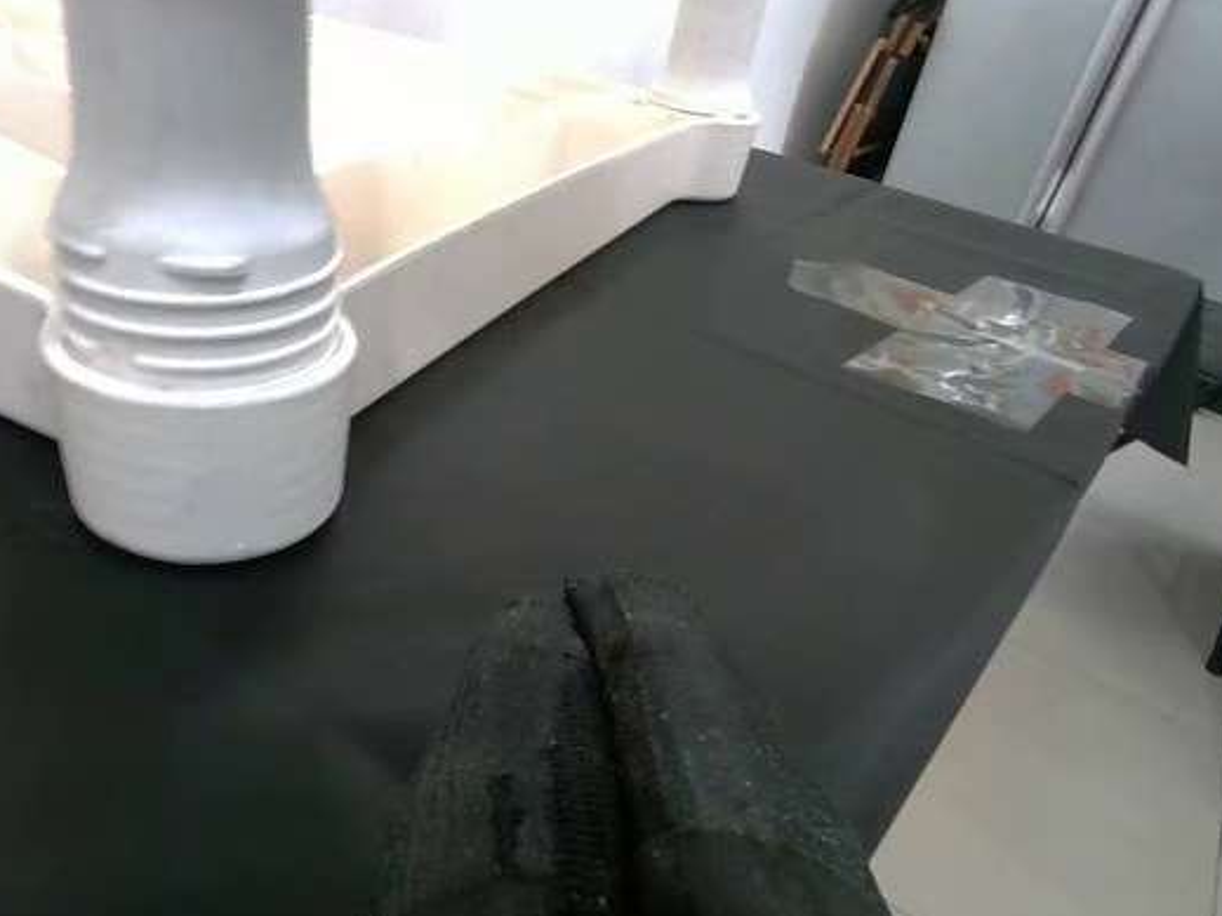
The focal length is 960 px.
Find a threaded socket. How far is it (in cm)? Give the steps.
Pixel: (208, 476)
Edges: (57, 435), (346, 442)
Apparent size = sqrt((346 - 57)**2 + (442 - 435)**2) = 289 px
Physical size ~ 6.3 cm
Depth = focal length * physical size / apparent size = 960 * 6.3 / 289 = 20.9 cm
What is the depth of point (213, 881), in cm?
15.8
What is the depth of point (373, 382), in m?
0.285
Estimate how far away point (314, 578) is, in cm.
22.0
